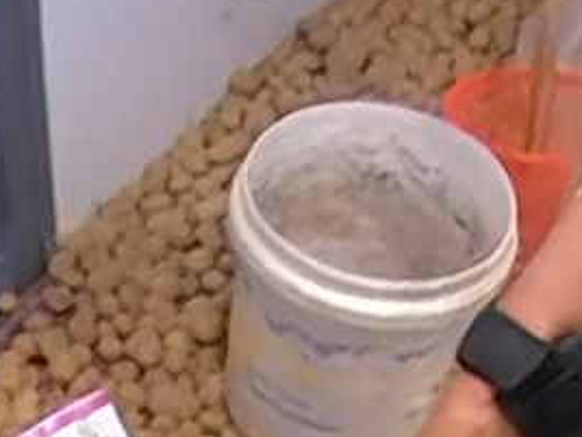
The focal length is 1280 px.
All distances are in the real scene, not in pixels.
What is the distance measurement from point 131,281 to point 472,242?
53.8cm

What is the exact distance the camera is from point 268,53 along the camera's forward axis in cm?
203.1

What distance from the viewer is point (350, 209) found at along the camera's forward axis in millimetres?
1499

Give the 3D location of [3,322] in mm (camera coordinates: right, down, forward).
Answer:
(-398, 145, 1752)

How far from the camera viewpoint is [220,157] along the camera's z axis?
6.427 ft

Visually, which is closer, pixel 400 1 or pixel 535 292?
pixel 535 292

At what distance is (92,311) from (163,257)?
0.122 m

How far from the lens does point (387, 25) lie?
2099 millimetres

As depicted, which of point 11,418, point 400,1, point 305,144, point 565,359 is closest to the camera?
point 565,359

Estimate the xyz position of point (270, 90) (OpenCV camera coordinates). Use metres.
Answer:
(-0.033, -0.202, 2.033)

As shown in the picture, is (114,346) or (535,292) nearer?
(535,292)

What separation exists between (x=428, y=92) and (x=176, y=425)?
734 mm

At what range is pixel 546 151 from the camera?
1530 millimetres

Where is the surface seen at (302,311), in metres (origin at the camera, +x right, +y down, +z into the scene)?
(0.011, 0.090, 1.241)

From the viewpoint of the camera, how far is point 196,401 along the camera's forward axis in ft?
5.215

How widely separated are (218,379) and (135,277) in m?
0.271

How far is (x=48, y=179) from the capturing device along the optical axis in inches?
65.70

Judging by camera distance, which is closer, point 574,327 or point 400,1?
point 574,327

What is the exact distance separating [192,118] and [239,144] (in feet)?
0.292

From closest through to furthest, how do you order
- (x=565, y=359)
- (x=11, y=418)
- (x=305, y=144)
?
(x=565, y=359) < (x=305, y=144) < (x=11, y=418)

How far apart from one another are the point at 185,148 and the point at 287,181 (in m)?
0.497

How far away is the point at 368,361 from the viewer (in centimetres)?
129.9

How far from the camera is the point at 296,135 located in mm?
1380
